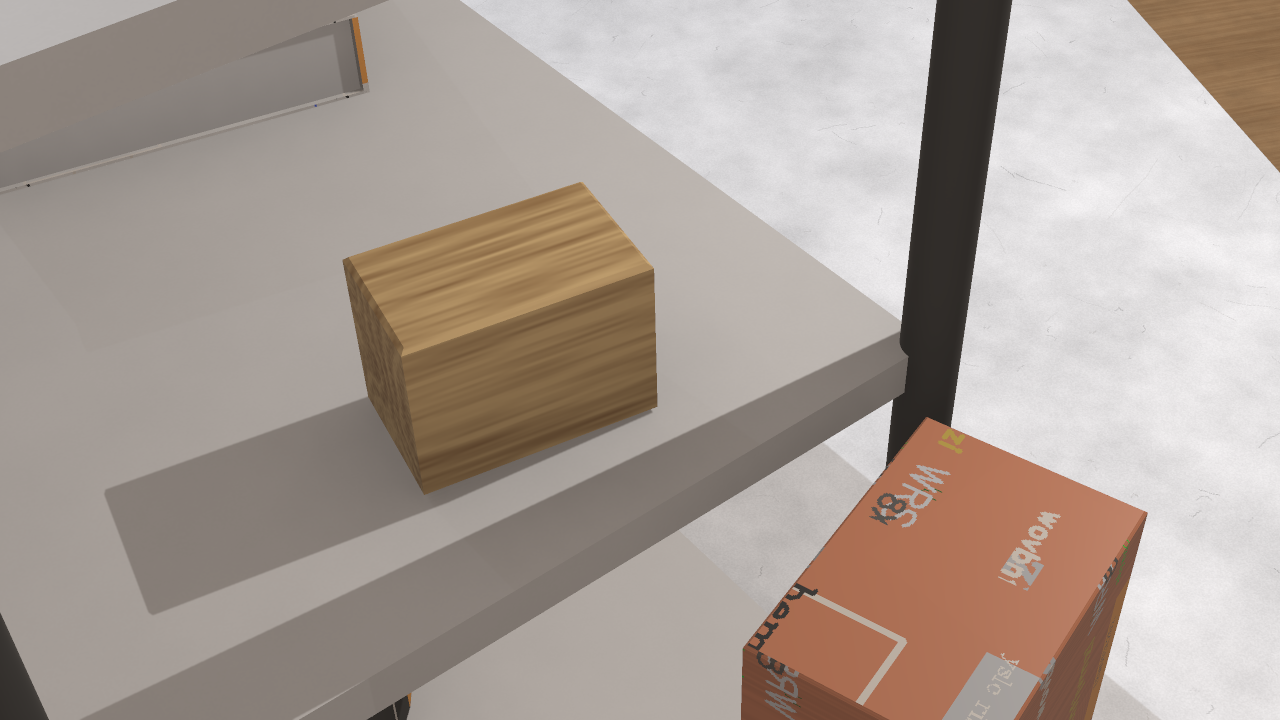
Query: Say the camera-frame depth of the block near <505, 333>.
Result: approx. 39.9 cm
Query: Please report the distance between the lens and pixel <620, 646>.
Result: approx. 60.7 cm
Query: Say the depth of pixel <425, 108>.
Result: approx. 54.9 cm
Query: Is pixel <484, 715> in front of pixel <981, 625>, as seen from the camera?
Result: no
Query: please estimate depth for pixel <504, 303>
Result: approx. 39.9 cm
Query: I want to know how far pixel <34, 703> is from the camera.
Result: approx. 31.2 cm
